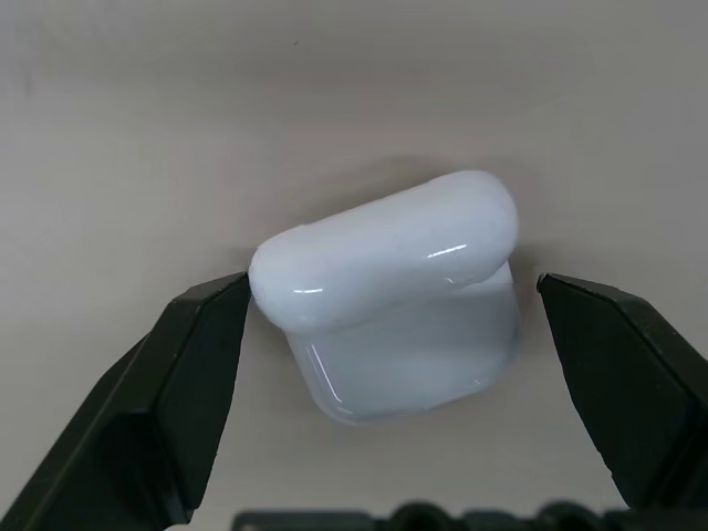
**Question:** Is pixel x=222, y=21 at a shallower depth than pixel x=120, y=395? (Y/N)
**Answer:** N.

**Question:** Estimate the camera's range to pixel x=142, y=454. No need to be exact.
**Answer:** Estimated at 61 mm.

**Question:** Need to know the nearer one: pixel x=537, y=312 or pixel x=299, y=290.
**Answer:** That would be pixel x=299, y=290.

**Question:** If you measured straight from pixel x=537, y=312 to pixel x=299, y=290 with a ruler, what would you get? No need to be exact.
**Answer:** Around 62 mm.

